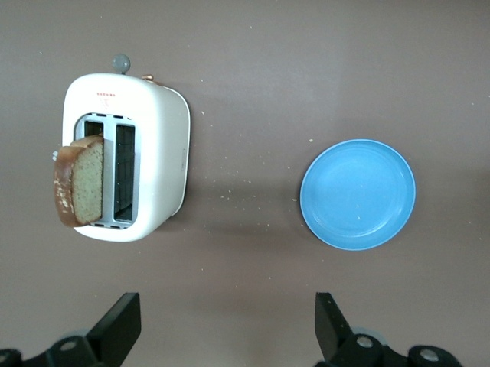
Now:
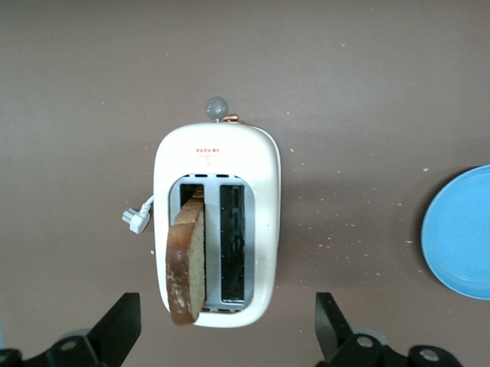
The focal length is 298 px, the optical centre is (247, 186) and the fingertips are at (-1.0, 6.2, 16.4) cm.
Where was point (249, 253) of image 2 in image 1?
[136, 181]
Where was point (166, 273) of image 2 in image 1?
[54, 179]
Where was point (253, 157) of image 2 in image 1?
[142, 103]
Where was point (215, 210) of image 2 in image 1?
[112, 145]
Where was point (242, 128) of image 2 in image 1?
[138, 80]
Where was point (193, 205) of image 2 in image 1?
[92, 137]
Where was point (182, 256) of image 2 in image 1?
[67, 167]
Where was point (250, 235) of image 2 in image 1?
[137, 167]
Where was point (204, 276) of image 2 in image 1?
[100, 197]
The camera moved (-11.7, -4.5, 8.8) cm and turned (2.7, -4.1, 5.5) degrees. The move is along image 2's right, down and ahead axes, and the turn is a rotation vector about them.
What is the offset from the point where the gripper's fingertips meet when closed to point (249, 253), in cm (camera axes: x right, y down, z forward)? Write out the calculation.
In image 1: (136, 181)
Lens distortion: small
Corrected for the turn = (136, 181) rotated by (-2.7, 4.1, -5.5) degrees = (160, 204)
Shift in x = 160 - 249 = -89 px
Pixels from centre = 160 - 247 = -87 px
Depth = (focal length * move right - pixels from centre * move ahead) / shift = (298 * (-11.7) - (-87) * 8.8) / (-89) = (-3486.6 - (-765.6)) / (-89) = -2721 / (-89) = 30.6 cm
Right of the camera = (x - centre x) * depth / focal length = (249 - 247) * 30.6 / 298 = 0.2 cm
Down from the camera = (y - centre y) * depth / focal length = (253 - 186) * 30.6 / 298 = 6.9 cm
From the fingertips = (right, down, depth) - fingertips = (0.2, 6.9, 30.6) - (-1.0, 6.2, 16.4) = (1.2, 0.7, 14.2) cm
Between the fingers? no
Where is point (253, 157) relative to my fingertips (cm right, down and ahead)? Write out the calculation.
In image 1: (142, 103)
Lens distortion: small
Corrected for the turn = (142, 103) rotated by (-2.7, 4.1, -5.5) degrees = (160, 129)
Shift in x = 160 - 253 = -93 px
Pixels from centre = 160 - 247 = -87 px
Depth = (focal length * move right - pixels from centre * move ahead) / shift = (298 * (-11.7) - (-87) * 8.8) / (-93) = (-3486.6 - (-765.6)) / (-93) = -2721 / (-93) = 29.3 cm
Right of the camera = (x - centre x) * depth / focal length = (253 - 247) * 29.3 / 298 = 0.6 cm
Down from the camera = (y - centre y) * depth / focal length = (157 - 186) * 29.3 / 298 = -2.9 cm
From the fingertips = (right, down, depth) - fingertips = (0.6, -2.9, 29.3) - (-1.0, 6.2, 16.4) = (1.6, -9.1, 12.9) cm
Between the fingers? no
